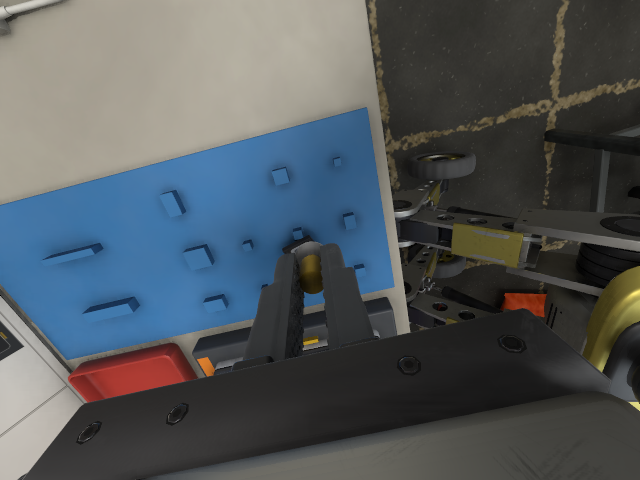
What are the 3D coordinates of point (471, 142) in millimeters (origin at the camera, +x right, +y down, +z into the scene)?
(553, -356, 981)

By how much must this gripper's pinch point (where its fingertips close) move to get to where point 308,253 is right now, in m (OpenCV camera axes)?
(-0.002, -0.006, 0.004)

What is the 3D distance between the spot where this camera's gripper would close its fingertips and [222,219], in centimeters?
11.2

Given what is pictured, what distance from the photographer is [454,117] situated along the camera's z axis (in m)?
0.94

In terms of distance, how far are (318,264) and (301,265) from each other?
10 mm

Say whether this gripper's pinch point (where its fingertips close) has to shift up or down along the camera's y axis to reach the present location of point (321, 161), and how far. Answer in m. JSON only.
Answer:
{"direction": "up", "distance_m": 0.075}

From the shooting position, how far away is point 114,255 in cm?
23.6

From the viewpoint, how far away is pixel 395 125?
94.8cm

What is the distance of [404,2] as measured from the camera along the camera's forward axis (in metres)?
0.81

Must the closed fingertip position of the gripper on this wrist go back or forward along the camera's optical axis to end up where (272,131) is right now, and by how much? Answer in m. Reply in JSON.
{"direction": "forward", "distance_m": 0.051}

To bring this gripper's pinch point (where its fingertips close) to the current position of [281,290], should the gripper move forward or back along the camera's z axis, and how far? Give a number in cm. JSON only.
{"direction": "back", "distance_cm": 3.7}

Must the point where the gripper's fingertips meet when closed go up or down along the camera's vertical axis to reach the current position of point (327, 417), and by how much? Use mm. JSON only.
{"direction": "down", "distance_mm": 19}

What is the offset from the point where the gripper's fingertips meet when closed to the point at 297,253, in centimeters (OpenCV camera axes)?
(-0.9, -0.5, 0.8)

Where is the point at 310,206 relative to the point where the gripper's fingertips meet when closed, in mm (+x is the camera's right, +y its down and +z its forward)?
(-3, -42, 73)

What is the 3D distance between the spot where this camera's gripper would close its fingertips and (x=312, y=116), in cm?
11.6

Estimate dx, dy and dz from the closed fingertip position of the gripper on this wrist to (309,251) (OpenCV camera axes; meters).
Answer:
(-0.001, -0.007, 0.005)

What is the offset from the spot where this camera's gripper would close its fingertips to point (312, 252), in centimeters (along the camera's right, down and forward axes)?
(0.0, -0.6, 0.4)

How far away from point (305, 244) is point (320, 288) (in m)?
0.03

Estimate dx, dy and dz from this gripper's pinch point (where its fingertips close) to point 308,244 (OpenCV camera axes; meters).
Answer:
(-0.002, -0.011, 0.006)
